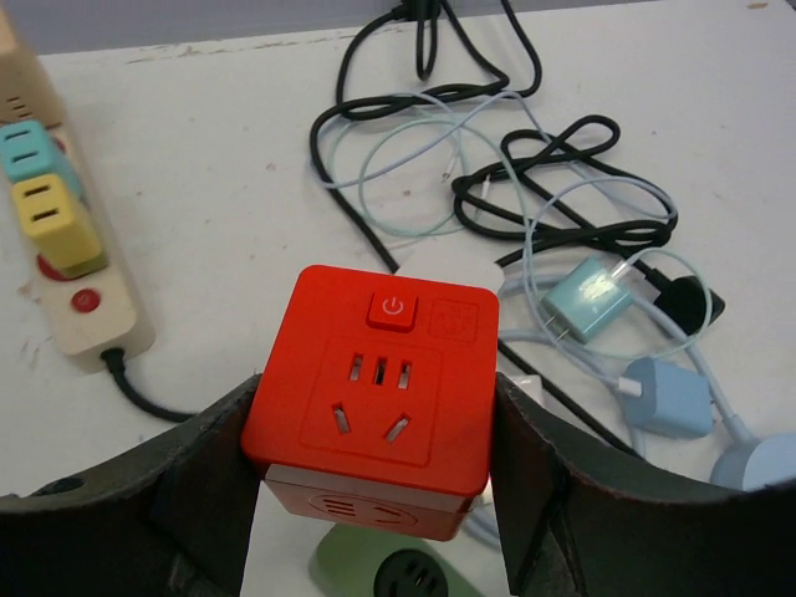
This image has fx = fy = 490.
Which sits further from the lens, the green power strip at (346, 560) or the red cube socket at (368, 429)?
green power strip
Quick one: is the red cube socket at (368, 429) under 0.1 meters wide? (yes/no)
yes
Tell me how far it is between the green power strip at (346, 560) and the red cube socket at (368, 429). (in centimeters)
16.6
